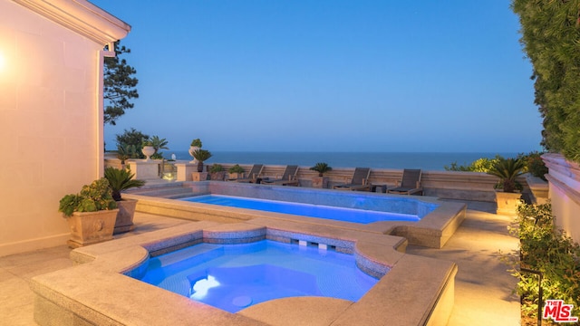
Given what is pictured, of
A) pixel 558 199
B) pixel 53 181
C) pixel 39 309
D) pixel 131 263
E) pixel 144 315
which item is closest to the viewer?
pixel 144 315

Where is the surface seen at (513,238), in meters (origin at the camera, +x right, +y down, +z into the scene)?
(4.22, 1.43, 6.38)

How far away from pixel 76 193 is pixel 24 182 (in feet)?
2.79

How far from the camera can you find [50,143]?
601cm

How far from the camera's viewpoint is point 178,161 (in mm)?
20266

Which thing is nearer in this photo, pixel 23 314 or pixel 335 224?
pixel 23 314

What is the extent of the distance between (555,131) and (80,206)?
22.1ft

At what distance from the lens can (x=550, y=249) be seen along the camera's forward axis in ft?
11.6

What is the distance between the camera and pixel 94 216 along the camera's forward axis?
18.9 feet

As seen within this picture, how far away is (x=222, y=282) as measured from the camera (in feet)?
15.7

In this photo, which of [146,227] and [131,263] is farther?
[146,227]

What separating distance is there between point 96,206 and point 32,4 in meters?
3.59

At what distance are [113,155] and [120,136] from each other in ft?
25.8

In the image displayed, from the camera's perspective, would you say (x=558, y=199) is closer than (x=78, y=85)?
Yes

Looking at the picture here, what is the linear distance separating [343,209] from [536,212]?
538 centimetres

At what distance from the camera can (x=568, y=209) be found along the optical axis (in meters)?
4.18

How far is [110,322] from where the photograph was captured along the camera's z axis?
271 centimetres

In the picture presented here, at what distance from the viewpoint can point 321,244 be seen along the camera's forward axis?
582cm

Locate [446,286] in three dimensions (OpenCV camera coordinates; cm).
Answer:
(161, 128, 349)

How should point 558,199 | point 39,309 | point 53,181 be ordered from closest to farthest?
1. point 39,309
2. point 558,199
3. point 53,181

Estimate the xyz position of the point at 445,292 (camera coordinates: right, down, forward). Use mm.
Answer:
(1574, 1317, 3420)

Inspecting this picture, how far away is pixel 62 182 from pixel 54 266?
1874 mm

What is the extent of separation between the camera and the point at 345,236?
18.2 ft
